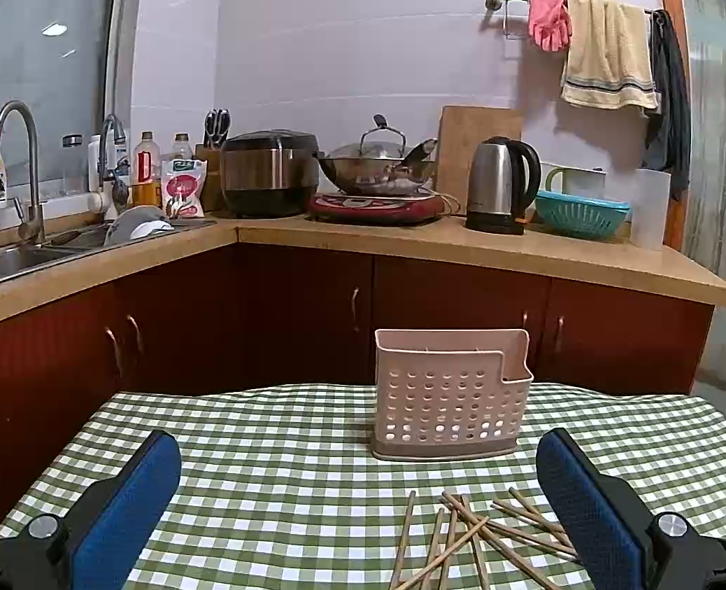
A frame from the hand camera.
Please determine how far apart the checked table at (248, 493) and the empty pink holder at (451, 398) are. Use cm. 24.4
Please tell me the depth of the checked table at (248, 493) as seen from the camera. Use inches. 16.3
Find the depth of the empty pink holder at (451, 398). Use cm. 45.8
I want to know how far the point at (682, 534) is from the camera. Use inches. 2.3
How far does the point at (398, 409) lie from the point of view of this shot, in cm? 46.4
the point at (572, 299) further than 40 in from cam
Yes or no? No
